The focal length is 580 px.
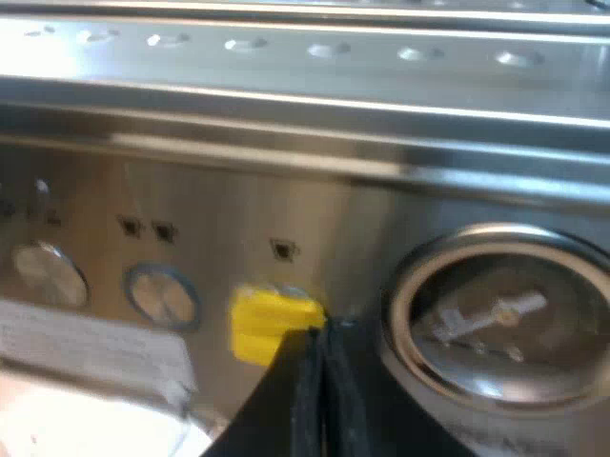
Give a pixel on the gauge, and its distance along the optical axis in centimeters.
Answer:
[496,328], 11.1 centimeters

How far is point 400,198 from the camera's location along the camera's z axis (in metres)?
0.100

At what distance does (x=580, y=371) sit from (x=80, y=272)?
108 mm

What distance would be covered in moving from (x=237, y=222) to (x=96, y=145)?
0.101 feet

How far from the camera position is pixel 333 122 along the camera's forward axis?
97mm

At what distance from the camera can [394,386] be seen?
8.4cm

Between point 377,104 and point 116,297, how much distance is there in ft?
0.259

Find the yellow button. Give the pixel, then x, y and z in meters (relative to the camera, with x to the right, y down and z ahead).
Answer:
(262, 319), at (-0.011, 0.017, 0.121)

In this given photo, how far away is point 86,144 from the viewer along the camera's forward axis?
11.3 cm

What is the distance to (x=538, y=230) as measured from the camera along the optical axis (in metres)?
0.096

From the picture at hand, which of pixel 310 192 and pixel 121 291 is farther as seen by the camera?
pixel 121 291

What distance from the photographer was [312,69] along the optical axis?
11.0cm

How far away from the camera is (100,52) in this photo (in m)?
0.121

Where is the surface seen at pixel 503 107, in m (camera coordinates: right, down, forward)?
(0.030, -0.021, 0.093)

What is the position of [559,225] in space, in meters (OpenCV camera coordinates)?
(0.040, -0.002, 0.095)

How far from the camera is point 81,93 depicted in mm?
108
